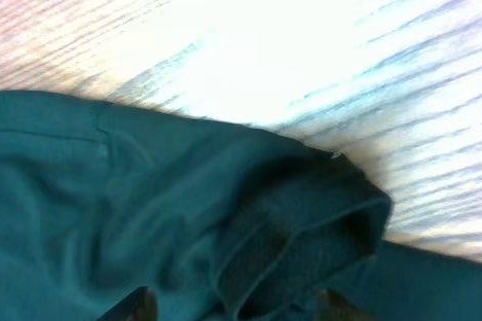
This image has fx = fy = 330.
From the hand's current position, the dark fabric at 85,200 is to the left.
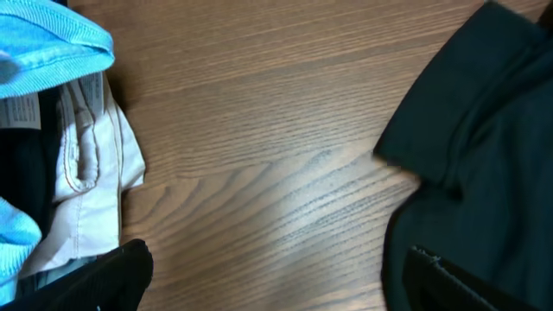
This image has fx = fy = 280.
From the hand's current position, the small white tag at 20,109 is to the left.
